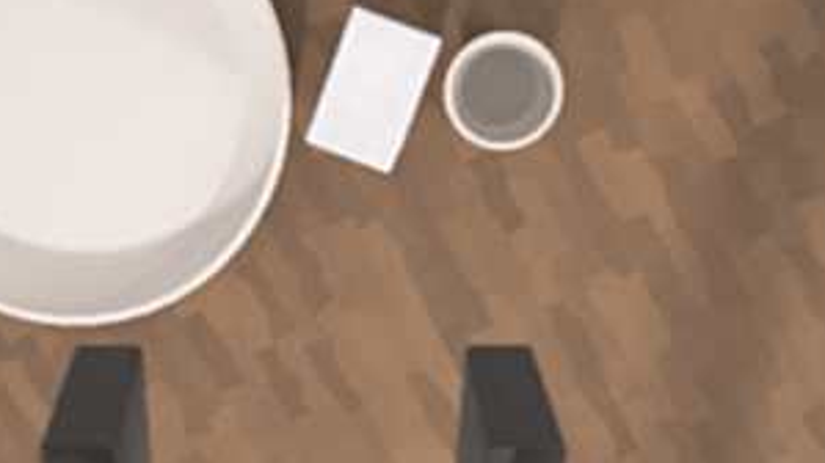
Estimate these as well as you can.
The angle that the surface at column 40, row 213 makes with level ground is 0°.
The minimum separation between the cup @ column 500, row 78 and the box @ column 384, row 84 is 8 mm.
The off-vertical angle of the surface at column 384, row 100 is 90°.
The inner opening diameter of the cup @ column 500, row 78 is 45 mm.
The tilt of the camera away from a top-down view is 9°.
